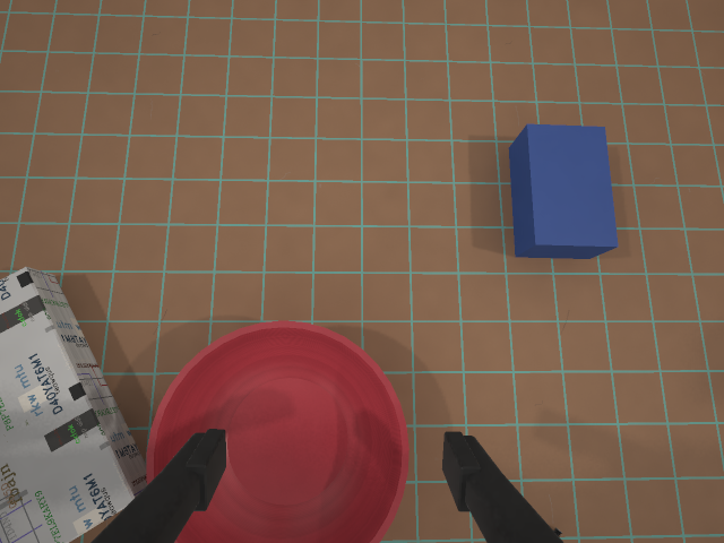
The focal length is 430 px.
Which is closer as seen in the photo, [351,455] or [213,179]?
[351,455]

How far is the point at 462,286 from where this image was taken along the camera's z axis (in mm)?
232

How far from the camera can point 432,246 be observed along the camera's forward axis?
0.236 m

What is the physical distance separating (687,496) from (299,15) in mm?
338

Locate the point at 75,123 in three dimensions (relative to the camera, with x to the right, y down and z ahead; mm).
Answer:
(-162, -83, 243)

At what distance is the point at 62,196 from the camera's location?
9.21 inches

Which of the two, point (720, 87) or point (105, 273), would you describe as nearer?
point (105, 273)

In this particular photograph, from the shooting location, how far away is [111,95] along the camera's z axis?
0.811ft

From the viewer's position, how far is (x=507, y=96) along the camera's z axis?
0.844 ft

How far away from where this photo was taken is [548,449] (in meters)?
0.217

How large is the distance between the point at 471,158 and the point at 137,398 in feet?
0.718

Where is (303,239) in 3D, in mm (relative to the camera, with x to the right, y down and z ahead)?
(-32, -18, 234)

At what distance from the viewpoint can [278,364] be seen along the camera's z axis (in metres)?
0.211

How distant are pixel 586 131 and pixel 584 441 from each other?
6.28 inches

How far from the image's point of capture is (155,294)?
0.738ft

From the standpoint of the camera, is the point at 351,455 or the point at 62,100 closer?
the point at 351,455

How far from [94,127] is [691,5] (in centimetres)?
37.4

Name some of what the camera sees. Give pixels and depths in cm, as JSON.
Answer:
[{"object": "bowl", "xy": [289, 437], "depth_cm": 20.9}, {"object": "block", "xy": [561, 192], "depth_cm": 21.8}]
